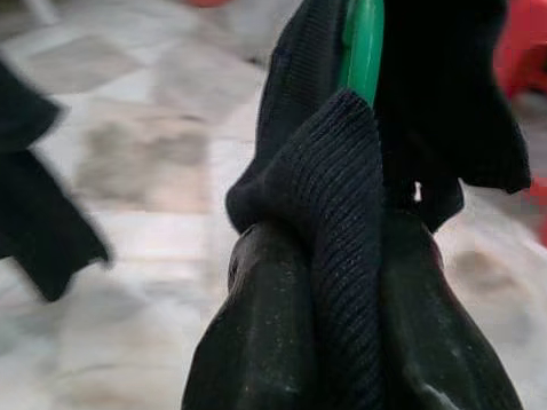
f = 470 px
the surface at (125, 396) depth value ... 80.5cm
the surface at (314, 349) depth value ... 5.7cm
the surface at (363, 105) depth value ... 7.0cm
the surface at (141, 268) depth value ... 94.1cm
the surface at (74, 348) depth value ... 85.5cm
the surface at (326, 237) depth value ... 6.5cm
